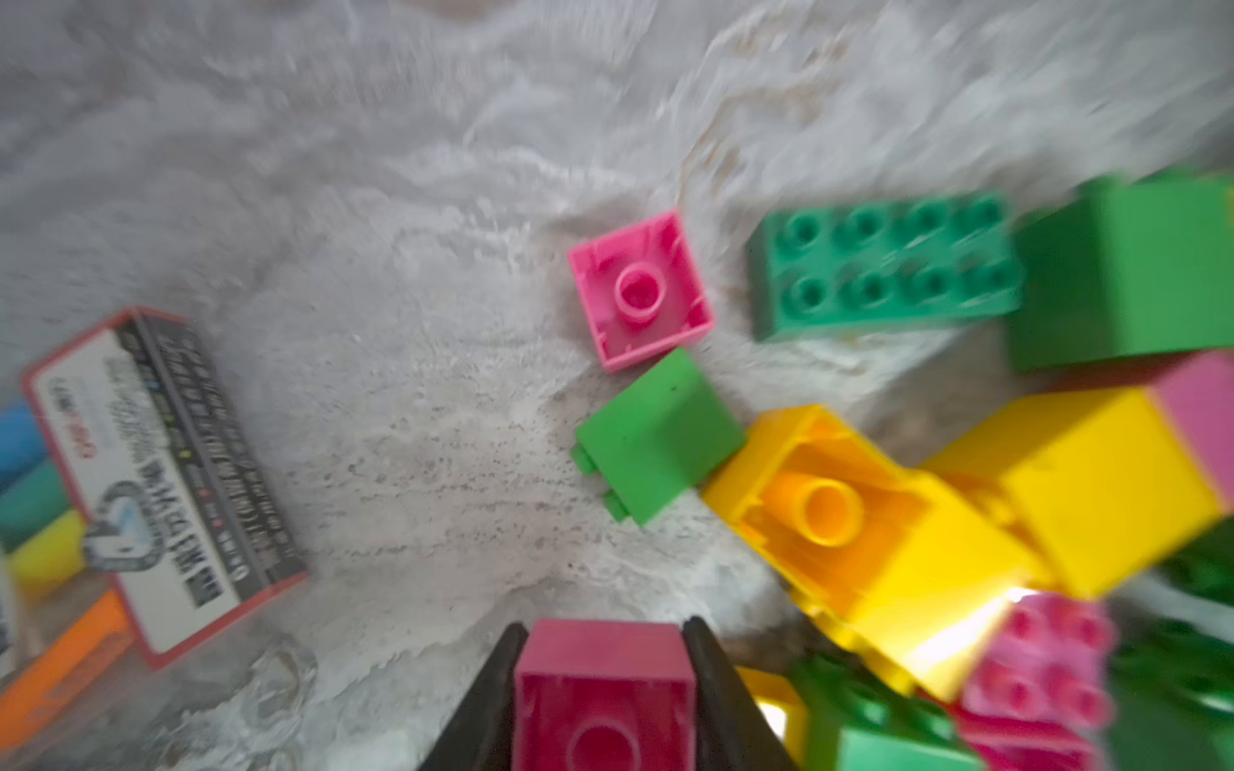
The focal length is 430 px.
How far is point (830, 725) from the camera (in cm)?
10.5
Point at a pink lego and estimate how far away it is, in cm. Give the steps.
Location: (636, 274)
Endpoints: (585, 311), (697, 272)
Apparent size = √((697 − 585)² + (311 − 272)²) = 119 px
Real size ≈ 3.2 cm
Distance from the camera = focal length × real size / apparent size = 430 × 3.2 / 119 = 11.6 cm
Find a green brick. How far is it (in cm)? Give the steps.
Location: (666, 432)
Endpoints: (605, 479), (715, 393)
Apparent size = √((715 − 605)² + (479 − 393)²) = 140 px
Real size ≈ 3.8 cm
Distance from the camera = focal length × real size / apparent size = 430 × 3.8 / 140 = 11.7 cm
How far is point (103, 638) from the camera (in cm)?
12.5
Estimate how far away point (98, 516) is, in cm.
12.3
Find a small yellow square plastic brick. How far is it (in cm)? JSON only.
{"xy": [1077, 469], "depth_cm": 10.1}
